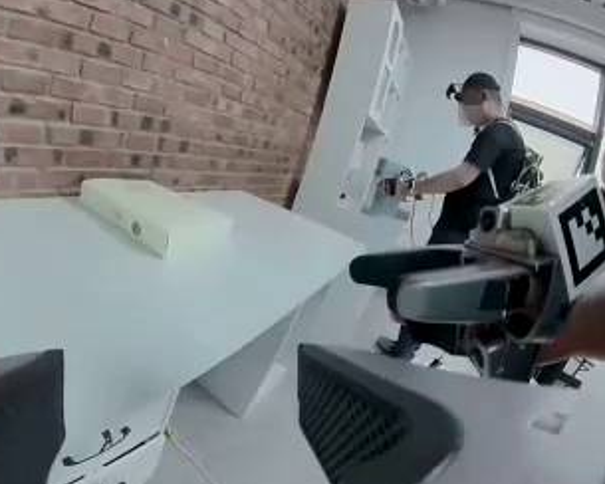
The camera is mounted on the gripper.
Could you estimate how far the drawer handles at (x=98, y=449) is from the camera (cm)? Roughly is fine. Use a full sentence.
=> Along the camera's viewing axis, the drawer handles at (x=98, y=449) is 33 cm out.
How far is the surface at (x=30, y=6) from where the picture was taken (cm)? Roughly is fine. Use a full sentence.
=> Seen from the camera, the surface at (x=30, y=6) lies at a depth of 33 cm.
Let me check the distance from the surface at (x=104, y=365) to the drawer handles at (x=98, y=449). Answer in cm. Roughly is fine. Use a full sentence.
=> The segment joining the surface at (x=104, y=365) and the drawer handles at (x=98, y=449) has a length of 19 cm.
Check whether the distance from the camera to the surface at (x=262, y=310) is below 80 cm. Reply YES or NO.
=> YES
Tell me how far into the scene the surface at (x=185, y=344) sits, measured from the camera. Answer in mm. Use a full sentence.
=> Looking through the camera, the surface at (x=185, y=344) is about 377 mm away.
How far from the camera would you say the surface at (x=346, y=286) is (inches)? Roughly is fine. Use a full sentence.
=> The surface at (x=346, y=286) has a depth from the camera of 73 in.
